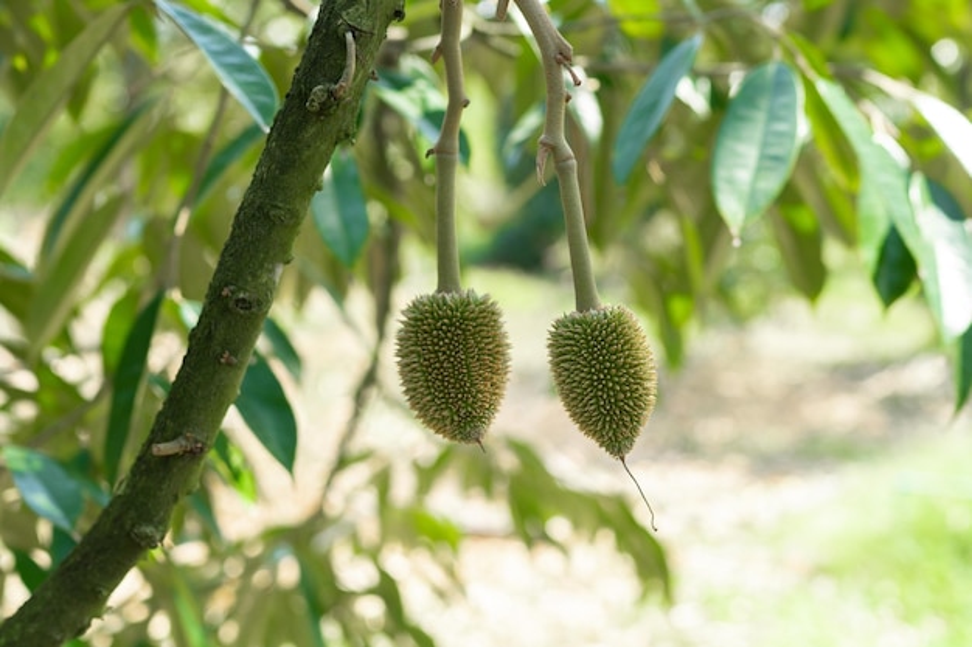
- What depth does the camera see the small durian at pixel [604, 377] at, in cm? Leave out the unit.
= 72.1
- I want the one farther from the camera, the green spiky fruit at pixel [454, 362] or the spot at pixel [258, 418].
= spot at pixel [258, 418]
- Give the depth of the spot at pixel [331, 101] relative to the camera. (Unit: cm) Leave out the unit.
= 67.2
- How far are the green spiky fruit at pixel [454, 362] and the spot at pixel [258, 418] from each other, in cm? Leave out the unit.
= 19.6
